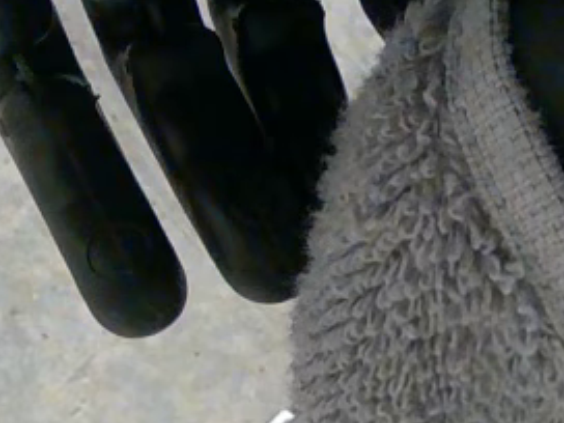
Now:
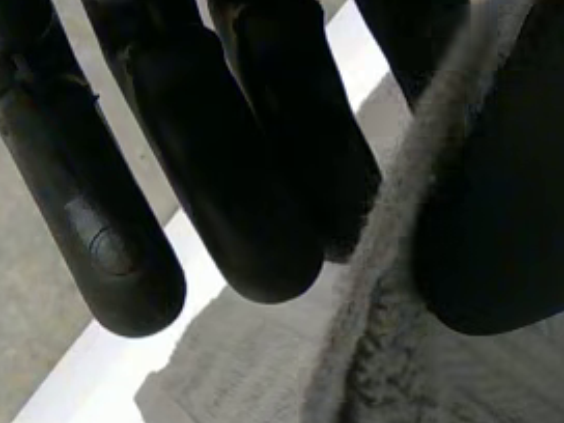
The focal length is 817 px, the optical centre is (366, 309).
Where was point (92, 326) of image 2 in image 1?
out of view
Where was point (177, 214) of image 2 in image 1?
out of view
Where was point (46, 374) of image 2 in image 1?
out of view
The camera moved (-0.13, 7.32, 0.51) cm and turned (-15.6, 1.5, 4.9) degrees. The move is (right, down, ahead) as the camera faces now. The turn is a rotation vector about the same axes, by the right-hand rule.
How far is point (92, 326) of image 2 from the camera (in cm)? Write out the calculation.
Match in image 1: out of view, so can't triangulate
Estimated depth ≈ 66.2 cm
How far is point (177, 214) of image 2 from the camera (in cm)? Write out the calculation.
Match in image 1: out of view, so can't triangulate
Estimated depth ≈ 68.2 cm
